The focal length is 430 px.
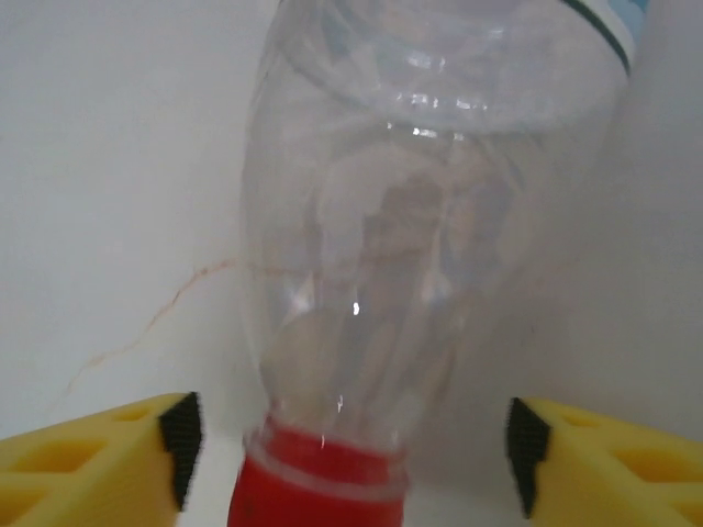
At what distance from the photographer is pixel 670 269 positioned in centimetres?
9.6

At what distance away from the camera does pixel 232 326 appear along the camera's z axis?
5.05 inches

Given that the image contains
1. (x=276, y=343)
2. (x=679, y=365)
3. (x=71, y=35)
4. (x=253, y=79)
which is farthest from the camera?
(x=71, y=35)

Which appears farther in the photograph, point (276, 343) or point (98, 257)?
point (98, 257)

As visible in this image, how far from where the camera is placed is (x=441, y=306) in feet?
0.347

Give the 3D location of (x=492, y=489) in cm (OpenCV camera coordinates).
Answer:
(3.3, 5.2, 9.9)

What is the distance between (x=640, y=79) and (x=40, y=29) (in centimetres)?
22.5

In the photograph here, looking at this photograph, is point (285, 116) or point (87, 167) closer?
point (285, 116)

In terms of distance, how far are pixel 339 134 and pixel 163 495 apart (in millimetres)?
95

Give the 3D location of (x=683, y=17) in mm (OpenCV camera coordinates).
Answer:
(81, -60, 104)

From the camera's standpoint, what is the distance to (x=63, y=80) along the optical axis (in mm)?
173

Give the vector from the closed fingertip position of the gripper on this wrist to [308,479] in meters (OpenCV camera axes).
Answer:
(-0.008, 0.002, -0.024)

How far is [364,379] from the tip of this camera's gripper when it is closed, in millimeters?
12

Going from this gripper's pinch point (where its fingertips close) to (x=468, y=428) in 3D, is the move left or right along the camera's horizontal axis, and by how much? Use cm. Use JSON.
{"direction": "right", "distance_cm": 2.7}

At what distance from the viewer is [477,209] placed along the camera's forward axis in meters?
0.109

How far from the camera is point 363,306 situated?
108 mm

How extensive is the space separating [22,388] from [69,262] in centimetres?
4.7

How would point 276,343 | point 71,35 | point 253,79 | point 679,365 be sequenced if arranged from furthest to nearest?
point 71,35
point 253,79
point 276,343
point 679,365

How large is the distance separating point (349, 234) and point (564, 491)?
0.234 ft

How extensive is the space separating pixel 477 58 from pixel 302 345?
9.1cm

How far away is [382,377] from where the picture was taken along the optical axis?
104mm

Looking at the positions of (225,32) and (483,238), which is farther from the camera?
(225,32)

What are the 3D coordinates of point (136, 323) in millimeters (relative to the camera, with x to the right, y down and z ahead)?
(-69, 19, 139)

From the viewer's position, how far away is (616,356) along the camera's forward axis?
9.6 cm

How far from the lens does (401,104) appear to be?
0.398 ft

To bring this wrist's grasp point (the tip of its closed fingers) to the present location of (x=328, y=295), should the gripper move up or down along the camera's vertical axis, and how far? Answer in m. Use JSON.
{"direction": "up", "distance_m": 0.025}
